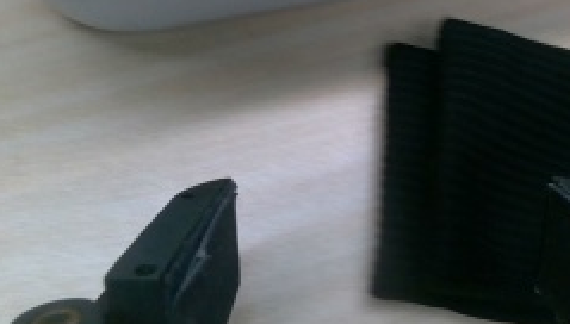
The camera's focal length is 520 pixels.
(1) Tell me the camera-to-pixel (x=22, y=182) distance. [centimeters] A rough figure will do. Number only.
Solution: 13
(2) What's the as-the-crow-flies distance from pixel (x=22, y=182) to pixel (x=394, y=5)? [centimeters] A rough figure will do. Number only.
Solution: 11
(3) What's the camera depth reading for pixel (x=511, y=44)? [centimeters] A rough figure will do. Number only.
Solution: 15
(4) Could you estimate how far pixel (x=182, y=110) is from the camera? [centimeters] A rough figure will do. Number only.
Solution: 14
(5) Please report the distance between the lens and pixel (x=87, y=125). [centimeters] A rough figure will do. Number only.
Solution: 14
